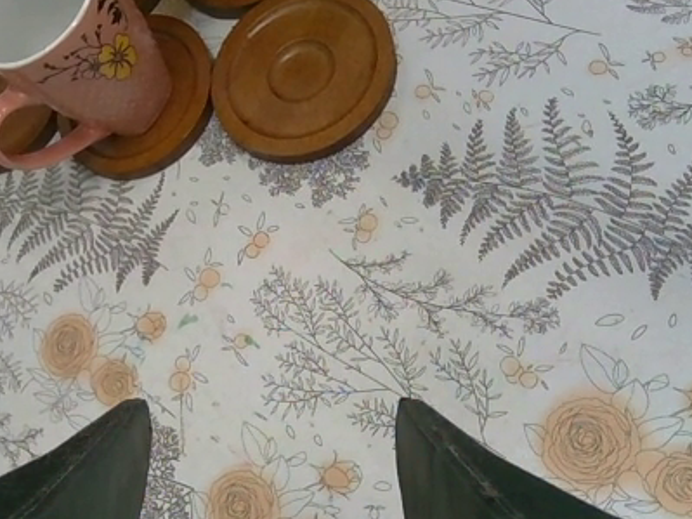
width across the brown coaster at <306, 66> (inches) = 4
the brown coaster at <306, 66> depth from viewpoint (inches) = 15
